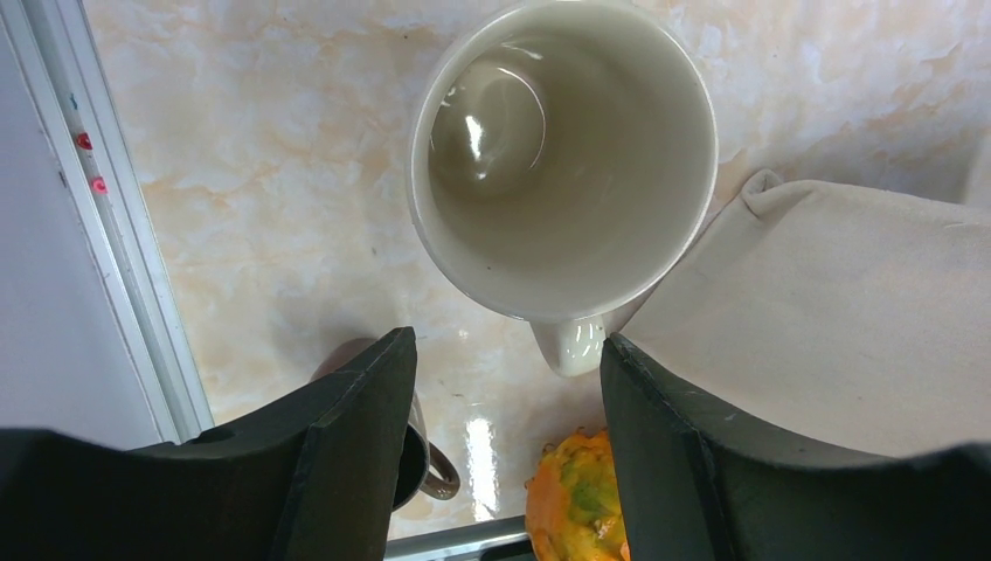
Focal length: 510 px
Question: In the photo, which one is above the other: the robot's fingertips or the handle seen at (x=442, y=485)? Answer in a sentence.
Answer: In the photo, the robot's fingertips are above the handle seen at (x=442, y=485).

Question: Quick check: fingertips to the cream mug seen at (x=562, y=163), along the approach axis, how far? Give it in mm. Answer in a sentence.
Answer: Measured along the approach axis, the fingertips are short of the cream mug seen at (x=562, y=163) by 126 mm.

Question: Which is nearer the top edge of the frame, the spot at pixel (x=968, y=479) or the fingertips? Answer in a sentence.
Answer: The fingertips are nearer the top of the frame than the spot at pixel (x=968, y=479).

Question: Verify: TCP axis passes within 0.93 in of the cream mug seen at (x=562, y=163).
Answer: no

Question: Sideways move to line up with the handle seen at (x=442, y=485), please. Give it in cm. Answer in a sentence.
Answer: For the fingers to line up with the handle seen at (x=442, y=485), the hand should shift 3.1 cm to the left.

